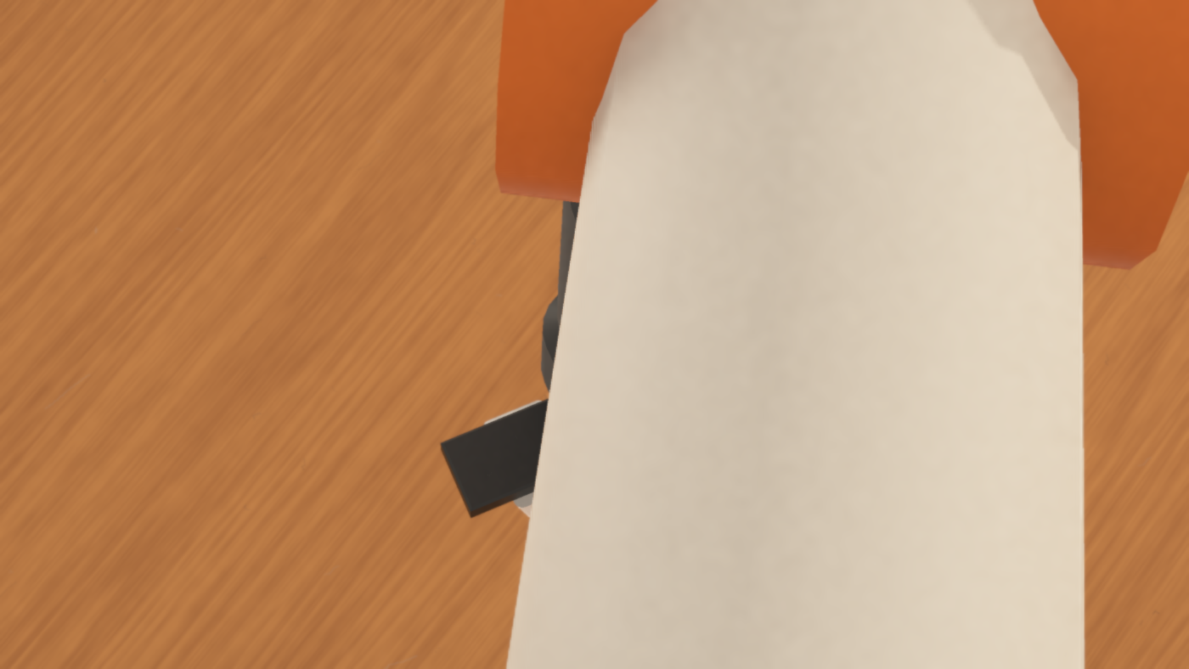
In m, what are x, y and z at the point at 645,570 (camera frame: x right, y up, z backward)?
(0.004, -0.020, -0.229)

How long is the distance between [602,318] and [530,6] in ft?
0.145

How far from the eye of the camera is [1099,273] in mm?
1659

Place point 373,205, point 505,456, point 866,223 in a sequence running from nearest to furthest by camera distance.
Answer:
point 866,223
point 505,456
point 373,205

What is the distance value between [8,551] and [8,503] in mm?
29

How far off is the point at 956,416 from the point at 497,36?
1484 mm

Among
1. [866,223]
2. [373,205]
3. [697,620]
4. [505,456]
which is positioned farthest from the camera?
[373,205]

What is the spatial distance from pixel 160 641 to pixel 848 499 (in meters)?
1.374

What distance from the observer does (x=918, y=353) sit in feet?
0.790

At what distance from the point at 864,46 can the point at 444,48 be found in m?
1.451

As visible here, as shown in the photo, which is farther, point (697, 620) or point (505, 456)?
point (505, 456)

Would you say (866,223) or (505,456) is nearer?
(866,223)

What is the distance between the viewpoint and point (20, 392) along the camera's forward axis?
161.6 centimetres

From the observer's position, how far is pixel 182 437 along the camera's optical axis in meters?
1.609

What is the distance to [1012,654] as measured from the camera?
22.6 cm

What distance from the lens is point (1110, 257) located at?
31.0 centimetres

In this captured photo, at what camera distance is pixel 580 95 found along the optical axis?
0.289m

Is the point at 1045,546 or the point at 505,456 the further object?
the point at 505,456

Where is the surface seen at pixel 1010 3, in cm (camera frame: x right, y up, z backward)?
(4.3, 3.4, -27.6)

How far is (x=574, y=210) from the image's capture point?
0.380 meters

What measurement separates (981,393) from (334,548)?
1364 mm

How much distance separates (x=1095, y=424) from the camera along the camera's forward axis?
162.5 cm

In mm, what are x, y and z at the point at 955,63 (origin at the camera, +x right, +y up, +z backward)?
(36, 27, -266)
